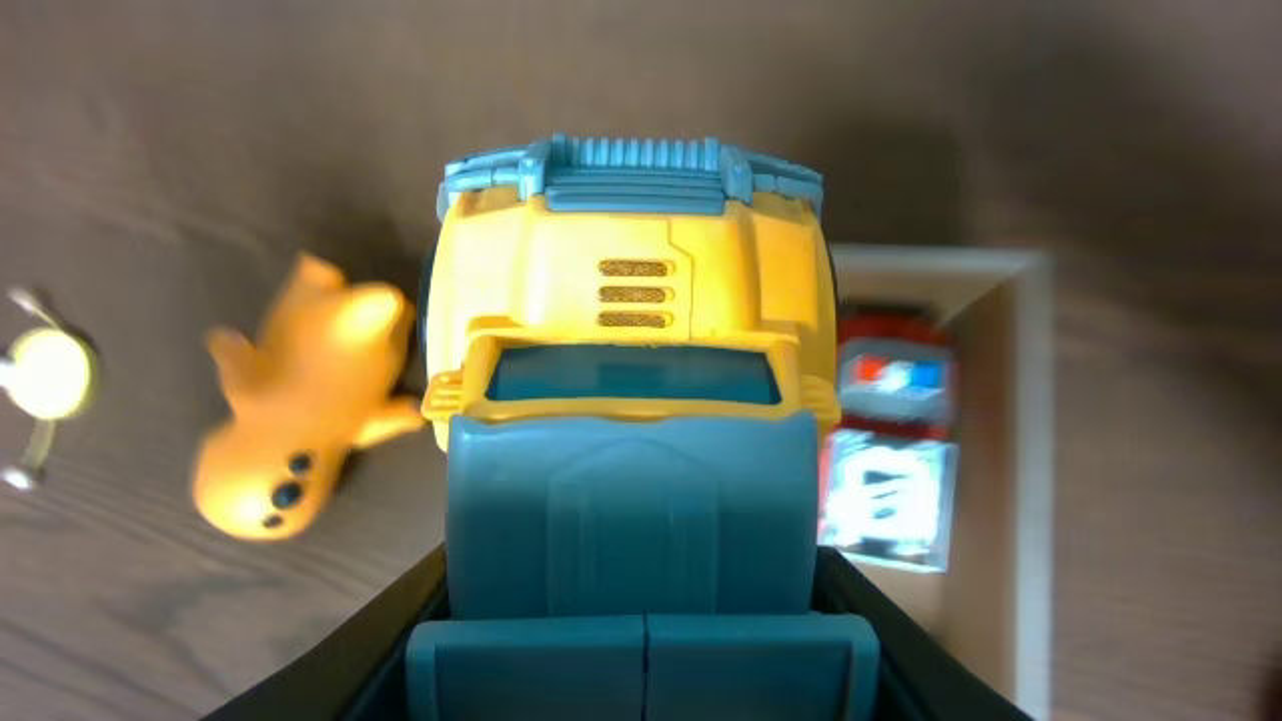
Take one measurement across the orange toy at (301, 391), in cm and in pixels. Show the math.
True span ~ 13.2 cm
Endpoints: (195, 485), (404, 301)
Span in the image = sqrt((404 - 195)**2 + (485 - 301)**2) = 278 px
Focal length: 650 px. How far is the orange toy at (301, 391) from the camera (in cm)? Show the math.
Distance from the camera = focal length * true span / span in the image = 650 * 13.2 / 278 = 30.9 cm
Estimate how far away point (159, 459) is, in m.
0.38
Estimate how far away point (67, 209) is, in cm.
41.5
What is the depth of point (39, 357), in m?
0.39
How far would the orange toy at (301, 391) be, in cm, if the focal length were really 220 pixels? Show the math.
Distance from the camera = focal length * true span / span in the image = 220 * 13.2 / 278 = 10.4 cm
